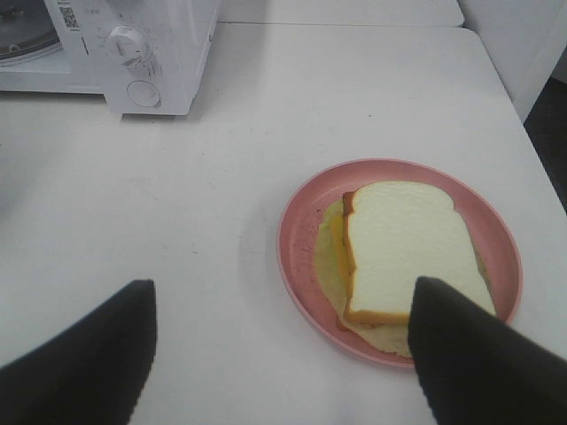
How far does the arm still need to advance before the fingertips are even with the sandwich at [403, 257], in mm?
Approx. 211 millimeters.
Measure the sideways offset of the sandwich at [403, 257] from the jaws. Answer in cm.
Right: 10.1 centimeters.
